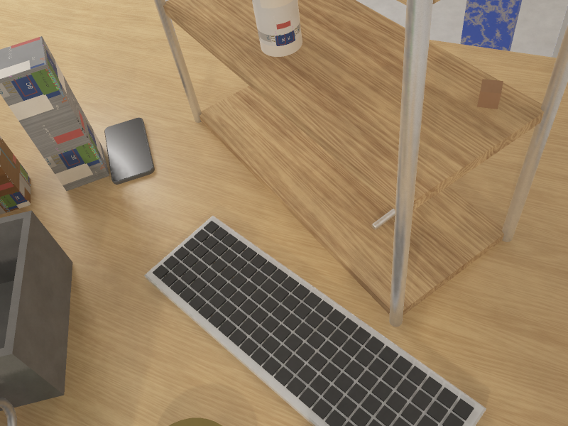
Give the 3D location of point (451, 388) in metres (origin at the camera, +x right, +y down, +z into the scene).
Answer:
(0.181, 0.190, 0.573)

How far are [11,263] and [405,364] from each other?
0.54m

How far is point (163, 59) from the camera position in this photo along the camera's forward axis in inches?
41.81

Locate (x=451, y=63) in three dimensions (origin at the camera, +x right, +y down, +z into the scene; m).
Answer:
(0.188, -0.168, 0.594)

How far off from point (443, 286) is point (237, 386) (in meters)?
0.28

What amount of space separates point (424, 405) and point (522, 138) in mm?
454

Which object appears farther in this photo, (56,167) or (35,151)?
(35,151)

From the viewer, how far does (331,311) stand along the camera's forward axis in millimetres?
650

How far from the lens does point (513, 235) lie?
68.9 centimetres

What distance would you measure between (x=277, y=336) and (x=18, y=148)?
2.033 ft

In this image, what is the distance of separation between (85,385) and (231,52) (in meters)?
0.45

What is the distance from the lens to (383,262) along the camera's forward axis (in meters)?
0.68

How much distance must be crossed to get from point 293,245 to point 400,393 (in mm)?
248

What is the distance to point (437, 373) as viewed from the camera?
600mm

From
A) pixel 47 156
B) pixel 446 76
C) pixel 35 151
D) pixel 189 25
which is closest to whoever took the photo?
pixel 446 76

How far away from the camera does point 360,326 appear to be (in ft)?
2.06

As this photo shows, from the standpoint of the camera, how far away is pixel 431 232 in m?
0.70

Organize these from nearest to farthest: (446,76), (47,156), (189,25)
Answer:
(446,76) → (189,25) → (47,156)

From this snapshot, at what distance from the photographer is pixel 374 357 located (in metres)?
0.61

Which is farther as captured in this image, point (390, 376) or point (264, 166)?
point (264, 166)

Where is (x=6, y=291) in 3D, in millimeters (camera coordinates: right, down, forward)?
(-391, 111, 746)

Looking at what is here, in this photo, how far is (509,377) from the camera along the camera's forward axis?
586mm

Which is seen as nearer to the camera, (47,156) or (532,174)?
(532,174)
